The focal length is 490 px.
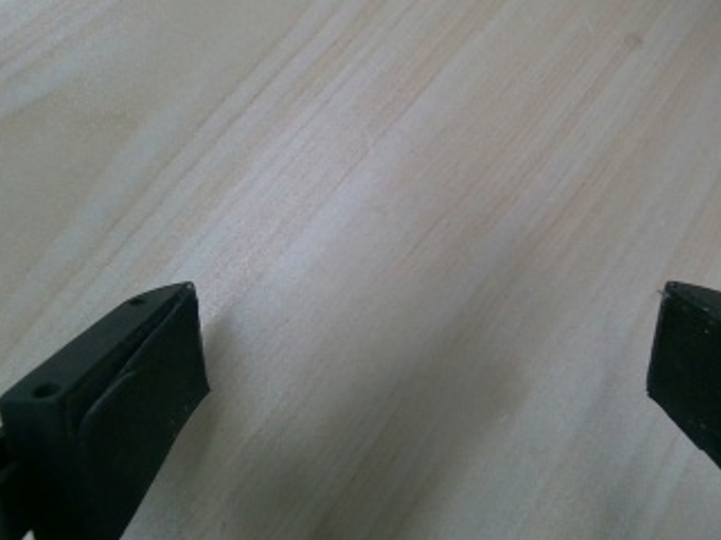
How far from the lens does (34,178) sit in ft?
0.406

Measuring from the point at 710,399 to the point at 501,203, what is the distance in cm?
7.1

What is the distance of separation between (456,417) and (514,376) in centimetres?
1.9

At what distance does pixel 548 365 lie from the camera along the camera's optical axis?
0.127m

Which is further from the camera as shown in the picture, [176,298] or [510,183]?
[510,183]

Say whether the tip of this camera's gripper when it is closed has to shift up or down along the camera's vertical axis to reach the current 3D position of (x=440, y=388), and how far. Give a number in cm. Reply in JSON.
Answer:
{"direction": "down", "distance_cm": 2.2}

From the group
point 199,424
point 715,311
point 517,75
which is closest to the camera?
point 715,311

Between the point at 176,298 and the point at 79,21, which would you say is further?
the point at 79,21

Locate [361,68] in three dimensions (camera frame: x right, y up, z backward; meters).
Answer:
(0.000, 0.057, -0.138)

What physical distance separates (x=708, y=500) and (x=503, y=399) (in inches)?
2.39

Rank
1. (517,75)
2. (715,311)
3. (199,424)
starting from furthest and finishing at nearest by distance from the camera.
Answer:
1. (517,75)
2. (199,424)
3. (715,311)

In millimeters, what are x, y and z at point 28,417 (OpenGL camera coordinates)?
(-38, -17, -57)

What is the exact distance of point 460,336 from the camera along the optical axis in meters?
0.127

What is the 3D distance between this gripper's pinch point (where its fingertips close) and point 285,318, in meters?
0.034

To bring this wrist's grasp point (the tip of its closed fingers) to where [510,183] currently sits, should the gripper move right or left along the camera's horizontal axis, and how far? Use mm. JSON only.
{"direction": "right", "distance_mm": 28}

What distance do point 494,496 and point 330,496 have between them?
0.041 meters

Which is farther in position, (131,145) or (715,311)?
(131,145)

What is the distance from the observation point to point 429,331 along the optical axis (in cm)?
12.6

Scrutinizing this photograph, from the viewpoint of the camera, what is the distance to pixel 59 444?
58mm

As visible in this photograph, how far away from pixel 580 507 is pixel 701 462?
0.119ft

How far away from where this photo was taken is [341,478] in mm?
117

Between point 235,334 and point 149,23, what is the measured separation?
3.50 inches

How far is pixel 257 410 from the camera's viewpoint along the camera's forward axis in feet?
0.388

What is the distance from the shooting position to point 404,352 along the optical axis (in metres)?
0.125

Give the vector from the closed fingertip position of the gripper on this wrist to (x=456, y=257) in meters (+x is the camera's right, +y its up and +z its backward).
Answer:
(0.012, 0.011, -0.017)

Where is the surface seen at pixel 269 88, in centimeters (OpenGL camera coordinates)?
(-2.5, 5.0, -13.5)

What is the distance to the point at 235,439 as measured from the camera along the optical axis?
116mm
